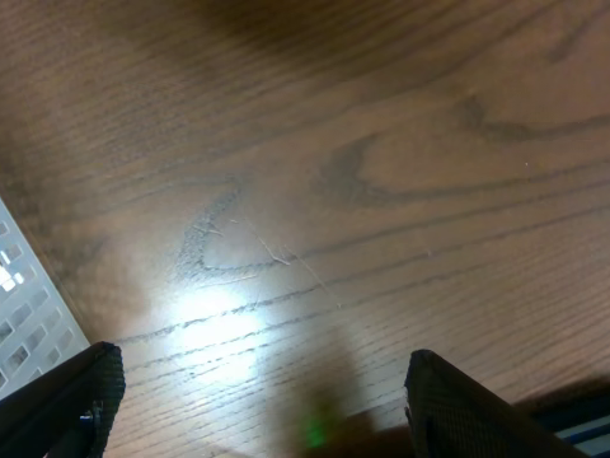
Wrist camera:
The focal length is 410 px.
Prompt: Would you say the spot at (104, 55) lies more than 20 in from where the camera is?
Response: nope

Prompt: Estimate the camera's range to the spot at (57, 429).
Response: 2.6 in, roughly.

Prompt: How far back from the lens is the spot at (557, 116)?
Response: Estimated at 9.2 in.

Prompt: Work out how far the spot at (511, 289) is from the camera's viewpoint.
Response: Somewhere near 10.2 in.

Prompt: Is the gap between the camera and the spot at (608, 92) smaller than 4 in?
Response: nope

